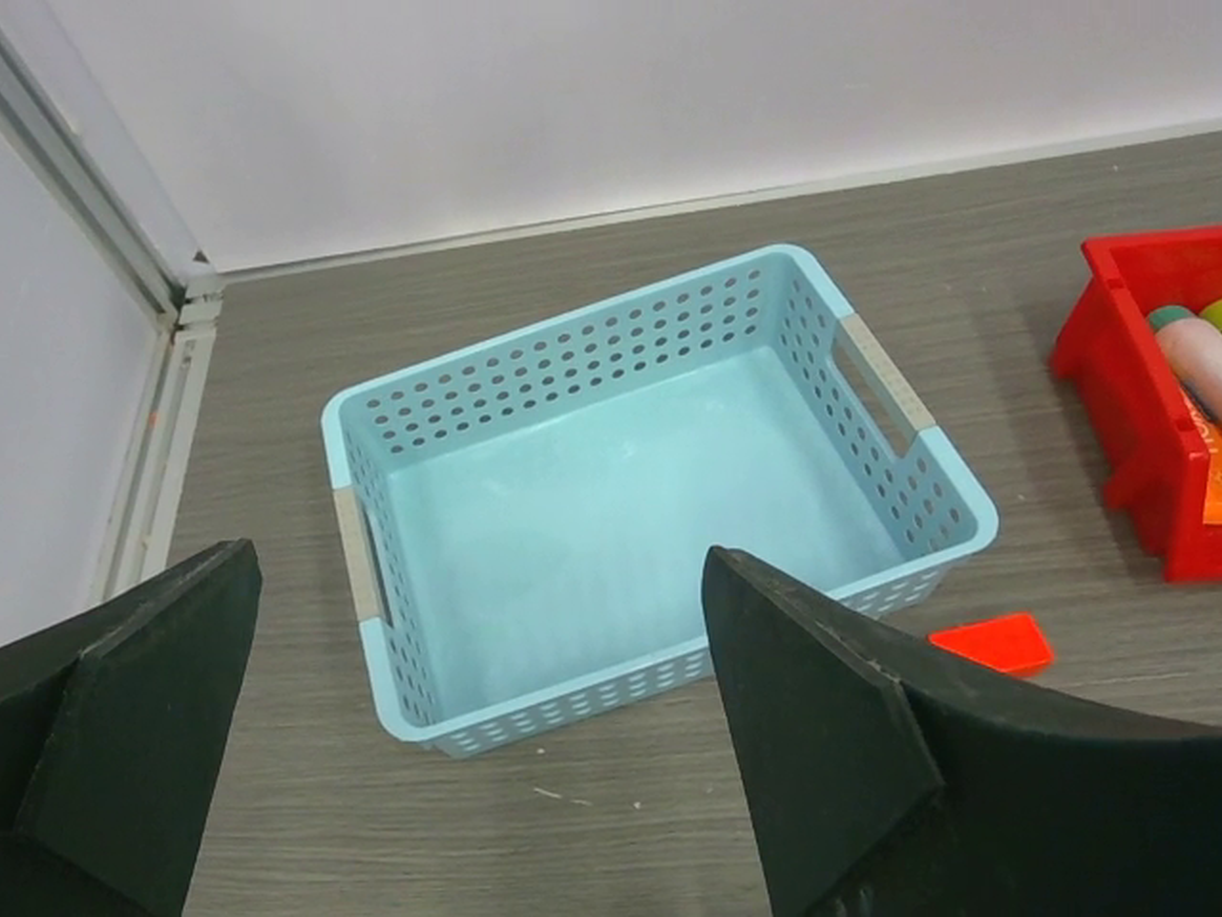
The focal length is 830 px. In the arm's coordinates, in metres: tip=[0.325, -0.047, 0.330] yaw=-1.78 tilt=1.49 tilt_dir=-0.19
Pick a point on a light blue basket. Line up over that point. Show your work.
Light blue basket: pixel (652, 430)
Going straight down, the gripper lands at: (601, 861)
Error right in the picture ≈ 0.051 m
Error up in the picture ≈ 0.244 m
Picture right, in the arm's axes = (cos(yaw), sin(yaw)) = (cos(-1.78), sin(-1.78)) = (-0.208, -0.978)
Picture up, in the arm's axes = (-sin(yaw), cos(yaw)) = (0.978, -0.208)
Move = error right × picture right + error up × picture up = 0.051 × (-0.208, -0.978) + 0.244 × (0.978, -0.208) = (0.228, -0.101) m
Target = tip + move = (0.325, -0.047) + (0.228, -0.101) = (0.553, -0.148) m
Distance to move = √(0.228² + (-0.101)²) = 0.249 m
Lined up before moving (within 0.02 m)? 0.249 ≥ 0.02, so no
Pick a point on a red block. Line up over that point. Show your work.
Red block: pixel (1001, 644)
Going straight down, the gripper lands at: (601, 861)
Error right in the picture ≈ 0.201 m
Error up in the picture ≈ 0.083 m
Picture right, in the arm's axes = (cos(yaw), sin(yaw)) = (cos(-1.78), sin(-1.78)) = (-0.208, -0.978)
Picture up, in the arm's axes = (-sin(yaw), cos(yaw)) = (0.978, -0.208)
Move = error right × picture right + error up × picture up = 0.201 × (-0.208, -0.978) + 0.083 × (0.978, -0.208) = (0.039, -0.214) m
Target = tip + move = (0.325, -0.047) + (0.039, -0.214) = (0.364, -0.261) m
Distance to move = √(0.039² + (-0.214)²) = 0.218 m
Lined up before moving (within 0.02 m)? 0.218 ≥ 0.02, so no
